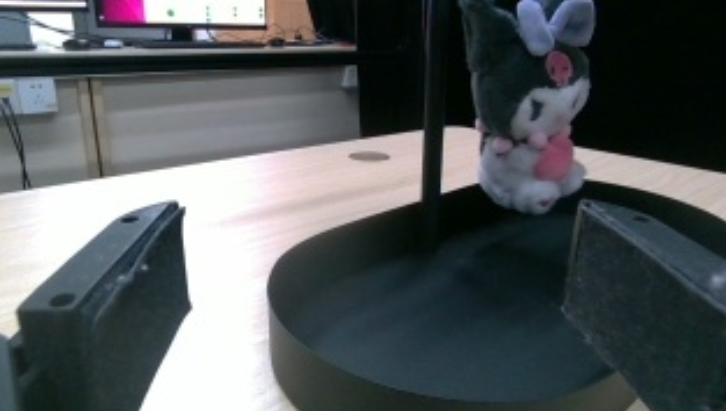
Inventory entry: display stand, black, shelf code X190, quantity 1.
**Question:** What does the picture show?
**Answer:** A plush toy with a dark hood and a pink heart is above a black tray with a pole on a wooden table, seen between two gripper jaws.

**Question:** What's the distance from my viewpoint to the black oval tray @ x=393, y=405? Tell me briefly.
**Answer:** I'd estimate 159 mm.

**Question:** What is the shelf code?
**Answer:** The shelf code is X190.

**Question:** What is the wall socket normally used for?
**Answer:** Supplying electrical power to devices.

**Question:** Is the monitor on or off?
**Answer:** The monitor is on.

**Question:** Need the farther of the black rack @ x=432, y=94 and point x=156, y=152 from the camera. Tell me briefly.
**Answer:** Point x=156, y=152, it's more distant.

